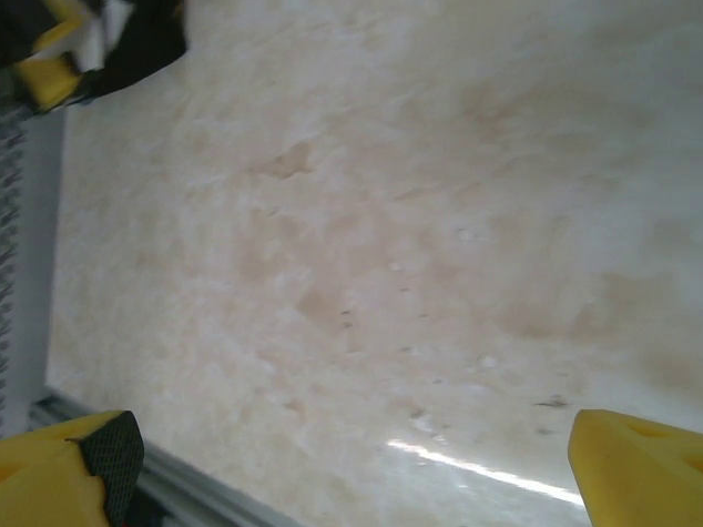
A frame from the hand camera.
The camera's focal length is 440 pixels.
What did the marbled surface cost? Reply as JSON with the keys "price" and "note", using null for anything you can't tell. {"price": null, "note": "The photo doesn't show what the surface cost."}
Compute the depth of the point at (x=564, y=49) in camera coordinates. I need it in meters. Roughly is fine. Use a full sentence. Seen from the camera, the point at (x=564, y=49) lies at a depth of 0.22 meters.
How far away from the viewer does the point at (x=108, y=472) sit in meters? Roughly is fine. Use a full sentence. The camera sees the point at (x=108, y=472) at a depth of 0.08 meters.
Which is further into the scene, the point at (x=42, y=464) or the beige marbled table seen at (x=419, y=219)? Use a full sentence. Of the point at (x=42, y=464) and the beige marbled table seen at (x=419, y=219), the one sitting further away is the beige marbled table seen at (x=419, y=219).
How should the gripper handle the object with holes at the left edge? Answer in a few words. Grip its rim gently.
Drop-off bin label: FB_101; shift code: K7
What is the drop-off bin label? The drop-off bin label is FB_101.
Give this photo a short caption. Gripper over a mostly bare surface
